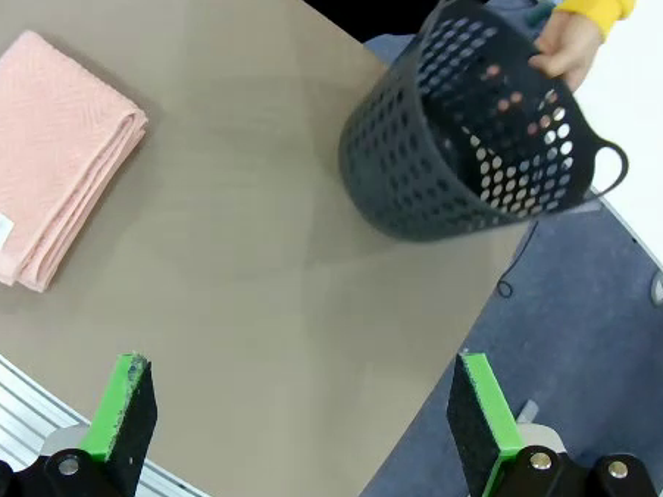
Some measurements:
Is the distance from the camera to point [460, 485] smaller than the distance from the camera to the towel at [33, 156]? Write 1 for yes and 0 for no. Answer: 0
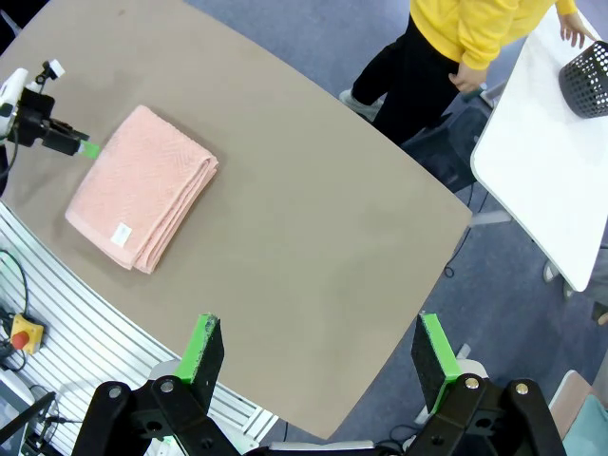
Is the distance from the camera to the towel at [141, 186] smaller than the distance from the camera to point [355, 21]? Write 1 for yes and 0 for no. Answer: 1
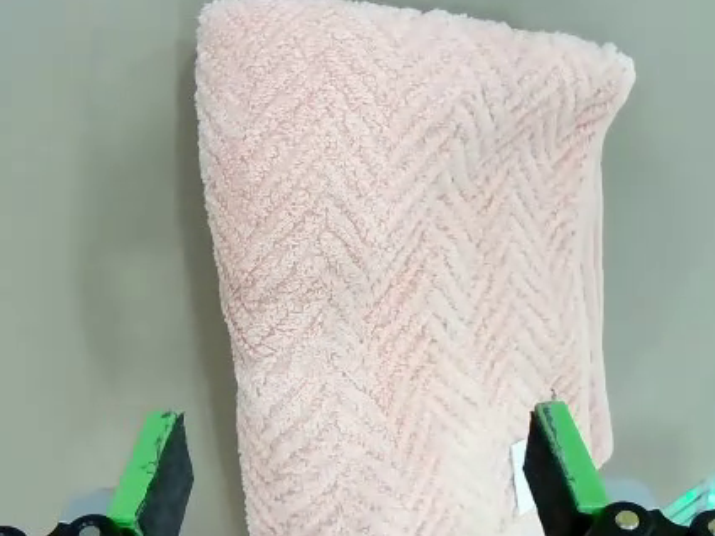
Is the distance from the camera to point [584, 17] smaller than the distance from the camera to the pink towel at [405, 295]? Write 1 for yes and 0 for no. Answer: 0
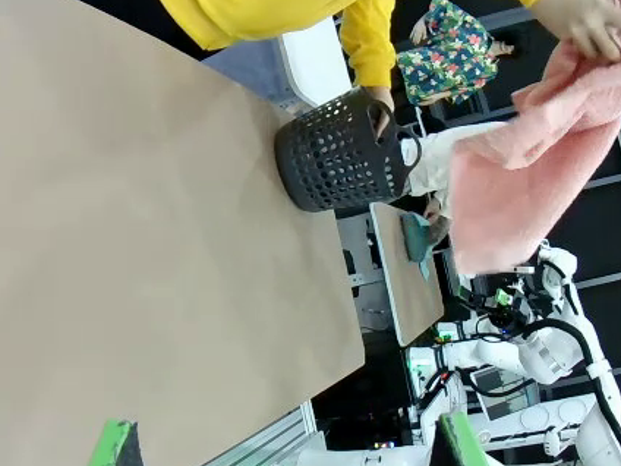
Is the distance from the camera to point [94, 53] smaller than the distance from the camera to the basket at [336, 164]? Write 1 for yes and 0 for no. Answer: 1
